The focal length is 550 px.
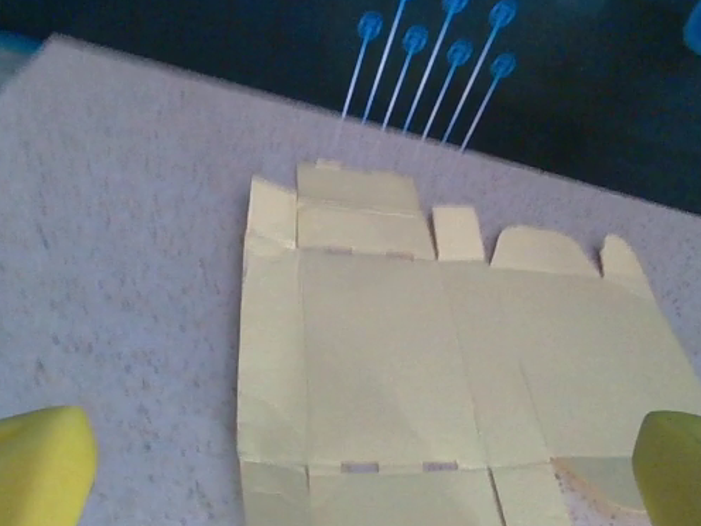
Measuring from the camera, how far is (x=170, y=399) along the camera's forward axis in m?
0.289

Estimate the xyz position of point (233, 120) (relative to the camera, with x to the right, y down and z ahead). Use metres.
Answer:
(-0.094, -0.115, 0.440)

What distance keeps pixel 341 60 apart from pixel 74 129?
0.210m

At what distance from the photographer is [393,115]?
47.7 cm

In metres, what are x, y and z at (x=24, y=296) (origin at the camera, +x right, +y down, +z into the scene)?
(-0.180, 0.018, 0.304)

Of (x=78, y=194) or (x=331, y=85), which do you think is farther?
(x=331, y=85)

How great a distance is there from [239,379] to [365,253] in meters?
0.128

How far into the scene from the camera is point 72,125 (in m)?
0.393

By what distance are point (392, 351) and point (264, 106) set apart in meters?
0.242

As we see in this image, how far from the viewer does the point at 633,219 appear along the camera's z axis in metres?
0.490

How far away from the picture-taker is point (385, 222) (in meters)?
0.408

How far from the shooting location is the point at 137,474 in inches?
10.35

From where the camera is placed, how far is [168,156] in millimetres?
397

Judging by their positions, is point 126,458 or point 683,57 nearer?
point 126,458

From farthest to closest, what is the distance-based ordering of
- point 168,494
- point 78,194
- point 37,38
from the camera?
point 37,38
point 78,194
point 168,494

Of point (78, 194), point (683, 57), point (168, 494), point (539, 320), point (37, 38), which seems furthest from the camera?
point (37, 38)

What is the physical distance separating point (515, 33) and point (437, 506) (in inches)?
13.20

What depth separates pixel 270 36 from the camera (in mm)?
433

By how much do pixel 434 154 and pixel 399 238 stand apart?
0.113m

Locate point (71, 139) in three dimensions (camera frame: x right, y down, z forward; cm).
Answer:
(-19.8, -8.8, 38.5)

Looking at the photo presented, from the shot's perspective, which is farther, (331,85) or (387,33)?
(331,85)

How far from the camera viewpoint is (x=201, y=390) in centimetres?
29.5

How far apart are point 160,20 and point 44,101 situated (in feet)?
0.360
